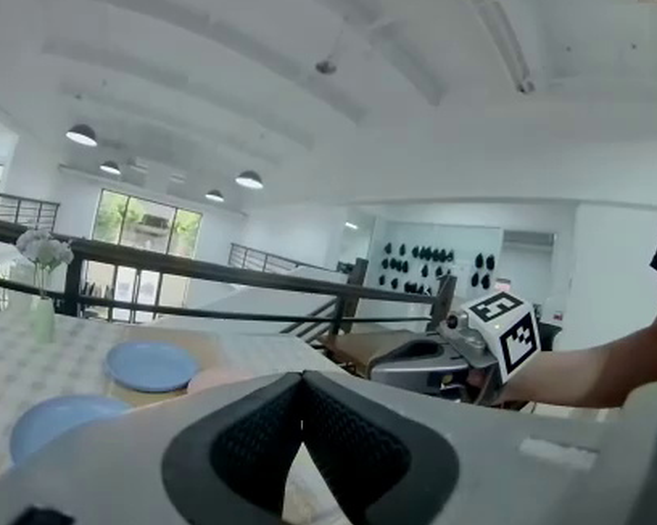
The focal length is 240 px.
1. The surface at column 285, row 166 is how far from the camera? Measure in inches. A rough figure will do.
212 in
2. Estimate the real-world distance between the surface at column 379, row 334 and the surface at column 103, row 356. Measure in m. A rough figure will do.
1.58 m
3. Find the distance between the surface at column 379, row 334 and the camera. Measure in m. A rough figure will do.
1.71 m
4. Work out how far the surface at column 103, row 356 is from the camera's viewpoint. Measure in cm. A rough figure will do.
49 cm
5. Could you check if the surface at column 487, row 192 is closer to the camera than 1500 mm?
no
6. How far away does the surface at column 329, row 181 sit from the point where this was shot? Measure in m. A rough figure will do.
4.56 m
